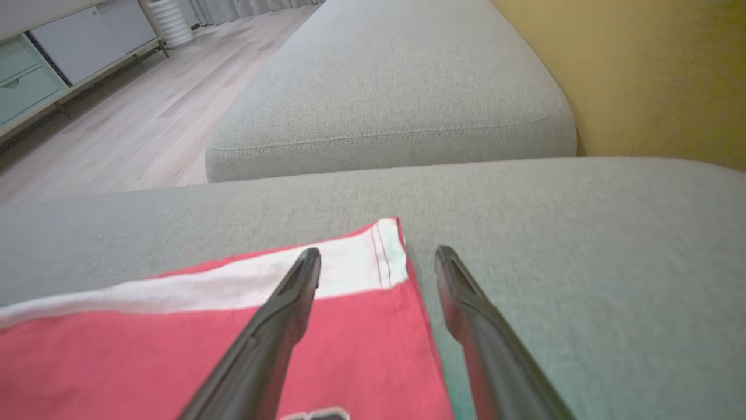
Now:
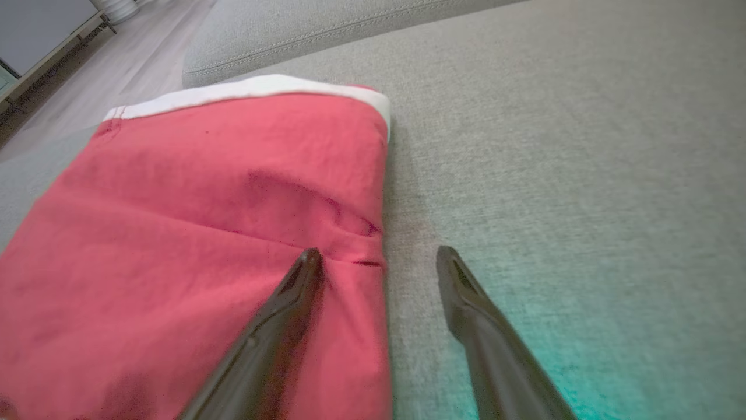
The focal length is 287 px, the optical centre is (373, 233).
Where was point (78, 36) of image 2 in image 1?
[134, 55]
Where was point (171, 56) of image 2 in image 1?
[212, 90]
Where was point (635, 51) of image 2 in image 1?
[624, 292]
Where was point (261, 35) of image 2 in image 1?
[284, 130]
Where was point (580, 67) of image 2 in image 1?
[564, 306]
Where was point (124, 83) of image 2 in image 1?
[164, 107]
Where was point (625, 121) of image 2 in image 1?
[593, 404]
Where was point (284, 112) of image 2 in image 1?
hidden
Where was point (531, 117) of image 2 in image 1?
hidden
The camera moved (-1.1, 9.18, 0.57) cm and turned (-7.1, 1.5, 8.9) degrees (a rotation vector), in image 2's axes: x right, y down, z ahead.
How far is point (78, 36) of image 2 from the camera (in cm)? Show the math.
Same point in image 1: (134, 55)
Lens distortion: too large to triangulate
Estimated depth: about 185.4 cm
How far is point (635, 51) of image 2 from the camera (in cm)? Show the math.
Same point in image 1: (624, 292)
Lens distortion: too large to triangulate
Estimated depth: about 14.8 cm
